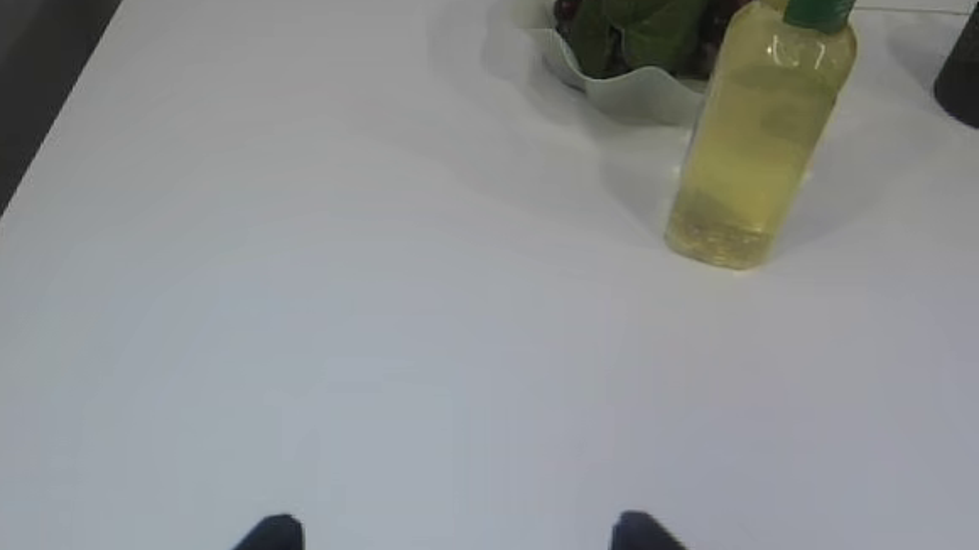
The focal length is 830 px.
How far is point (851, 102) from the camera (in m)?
0.593
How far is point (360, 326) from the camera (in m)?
0.456
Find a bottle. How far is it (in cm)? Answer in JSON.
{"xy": [785, 63], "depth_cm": 39.3}
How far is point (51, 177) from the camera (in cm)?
52.2
